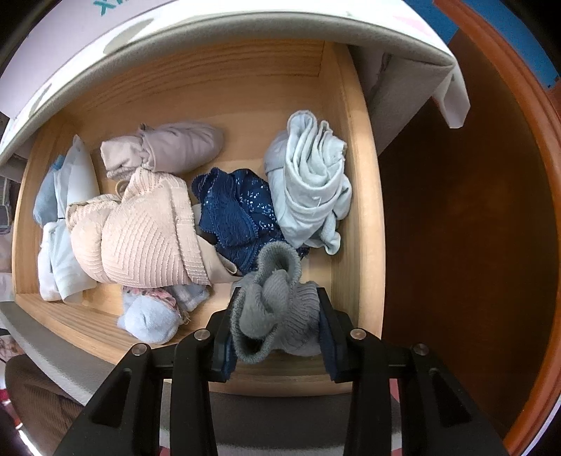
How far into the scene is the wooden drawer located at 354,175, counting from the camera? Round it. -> Somewhere near 5 inches.
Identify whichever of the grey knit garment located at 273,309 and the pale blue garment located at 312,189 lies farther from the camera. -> the pale blue garment
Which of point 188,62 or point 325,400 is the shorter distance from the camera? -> Going with point 325,400.
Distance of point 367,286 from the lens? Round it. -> Maybe 4 inches.
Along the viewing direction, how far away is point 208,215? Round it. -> Depth: 5 inches.
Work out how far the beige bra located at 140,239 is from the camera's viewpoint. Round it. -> It's roughly 5 inches from the lens.
